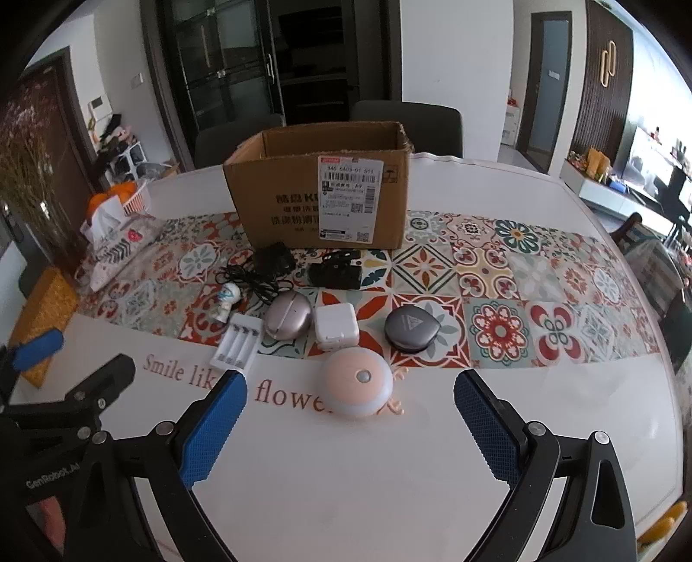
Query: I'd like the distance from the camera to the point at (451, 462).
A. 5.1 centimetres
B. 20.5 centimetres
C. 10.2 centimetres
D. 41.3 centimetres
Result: B
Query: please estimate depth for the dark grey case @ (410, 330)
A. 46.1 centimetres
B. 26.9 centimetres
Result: B
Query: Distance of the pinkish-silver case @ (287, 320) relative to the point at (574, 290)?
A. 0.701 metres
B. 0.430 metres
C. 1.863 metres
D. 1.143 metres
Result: B
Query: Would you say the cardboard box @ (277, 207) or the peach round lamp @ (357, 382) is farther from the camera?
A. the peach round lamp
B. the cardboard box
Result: B
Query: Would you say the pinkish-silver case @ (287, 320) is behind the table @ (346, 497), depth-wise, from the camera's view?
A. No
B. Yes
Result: B
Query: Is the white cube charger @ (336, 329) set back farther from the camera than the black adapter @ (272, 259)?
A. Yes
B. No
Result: B
